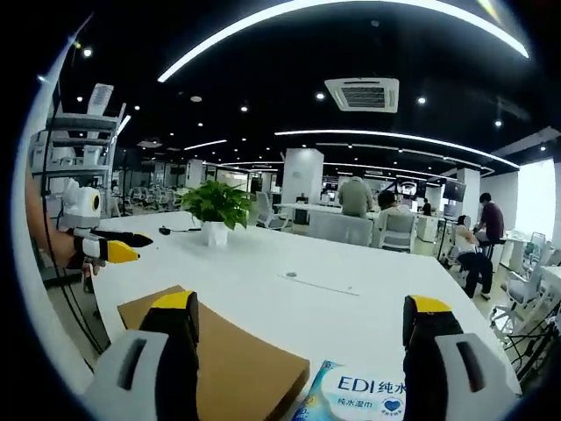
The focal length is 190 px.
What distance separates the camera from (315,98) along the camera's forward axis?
280.8 cm

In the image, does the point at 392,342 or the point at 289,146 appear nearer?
the point at 392,342

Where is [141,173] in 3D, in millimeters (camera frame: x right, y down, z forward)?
(-5418, -1463, 4752)

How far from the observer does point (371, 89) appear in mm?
1810

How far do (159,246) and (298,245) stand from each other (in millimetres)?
749

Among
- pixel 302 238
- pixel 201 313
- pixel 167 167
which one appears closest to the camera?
pixel 201 313

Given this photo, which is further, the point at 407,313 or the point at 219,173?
the point at 219,173

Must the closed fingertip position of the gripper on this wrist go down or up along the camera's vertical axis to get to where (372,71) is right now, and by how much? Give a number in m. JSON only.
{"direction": "up", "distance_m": 1.955}

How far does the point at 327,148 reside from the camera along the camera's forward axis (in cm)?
564.7

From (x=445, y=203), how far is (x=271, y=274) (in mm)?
3436

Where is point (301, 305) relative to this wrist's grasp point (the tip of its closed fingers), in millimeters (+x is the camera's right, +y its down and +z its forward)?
(8, 192, 332)

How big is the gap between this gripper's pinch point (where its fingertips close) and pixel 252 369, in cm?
14.6

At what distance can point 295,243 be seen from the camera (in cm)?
107.5

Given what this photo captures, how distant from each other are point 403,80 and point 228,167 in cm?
568.1

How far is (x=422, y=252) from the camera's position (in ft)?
11.751

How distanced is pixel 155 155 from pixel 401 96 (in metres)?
7.303

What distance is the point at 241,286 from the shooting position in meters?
0.526

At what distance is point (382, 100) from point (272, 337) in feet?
9.177

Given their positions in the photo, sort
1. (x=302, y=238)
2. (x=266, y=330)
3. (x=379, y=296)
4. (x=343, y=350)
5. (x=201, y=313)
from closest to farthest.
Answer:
(x=201, y=313)
(x=343, y=350)
(x=266, y=330)
(x=379, y=296)
(x=302, y=238)

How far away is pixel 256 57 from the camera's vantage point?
176.0 cm

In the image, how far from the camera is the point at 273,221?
3.030 m

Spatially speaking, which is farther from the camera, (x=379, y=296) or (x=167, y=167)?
(x=167, y=167)

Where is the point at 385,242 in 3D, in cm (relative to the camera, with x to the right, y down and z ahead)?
(119.4, 36.9, 222.0)

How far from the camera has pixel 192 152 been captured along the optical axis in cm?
564.2

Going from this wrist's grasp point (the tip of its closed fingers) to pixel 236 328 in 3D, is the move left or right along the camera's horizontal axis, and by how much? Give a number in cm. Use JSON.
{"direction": "left", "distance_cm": 10.0}

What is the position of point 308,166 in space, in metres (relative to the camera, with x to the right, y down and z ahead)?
(0.438, -1.480, 5.530)

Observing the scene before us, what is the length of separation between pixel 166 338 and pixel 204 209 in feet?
2.489
